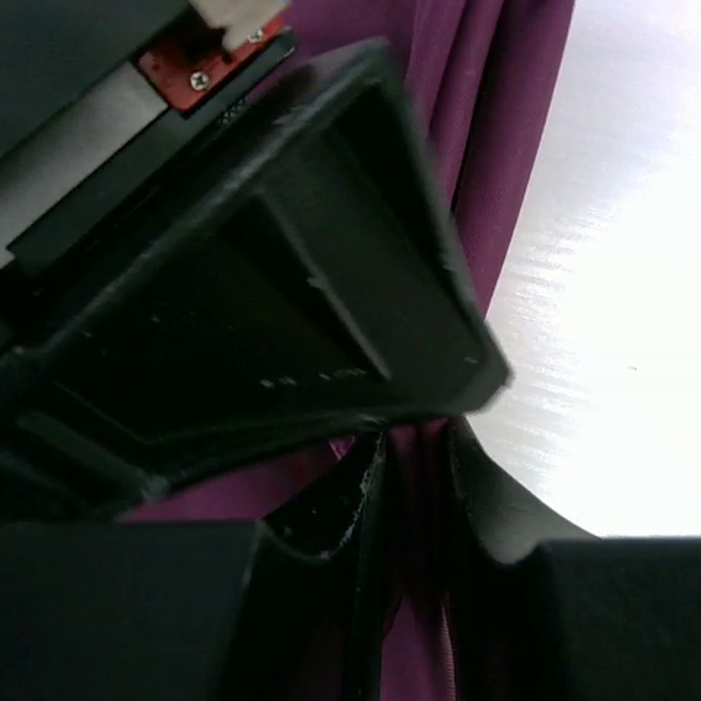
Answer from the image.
[request] how far do the fingers have to go forward to get to the cloth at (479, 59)
(Unit: mm)
[reply] 60 mm.
[request] quick check: the cloth left or right of the tool tip
[reply] Right.
